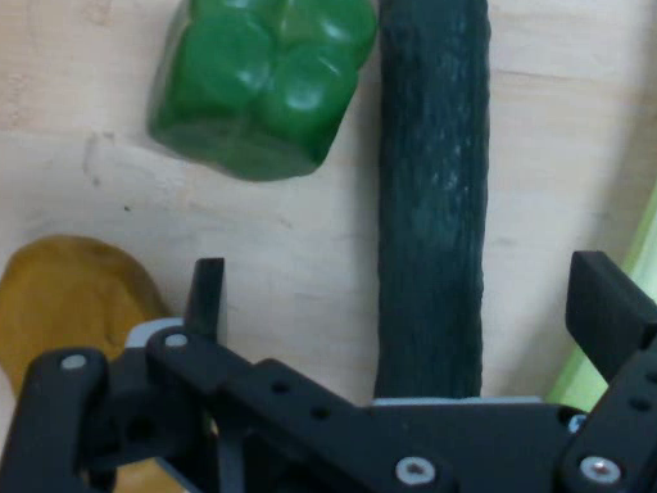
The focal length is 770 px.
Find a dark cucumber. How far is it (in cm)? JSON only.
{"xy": [431, 132], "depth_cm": 26.2}
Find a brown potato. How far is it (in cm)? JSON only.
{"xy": [71, 299], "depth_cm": 23.7}
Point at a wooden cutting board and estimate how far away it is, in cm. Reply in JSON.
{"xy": [25, 102], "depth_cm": 31.2}
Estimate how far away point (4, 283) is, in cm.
24.3
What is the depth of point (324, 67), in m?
0.23
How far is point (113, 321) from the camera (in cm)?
23.5
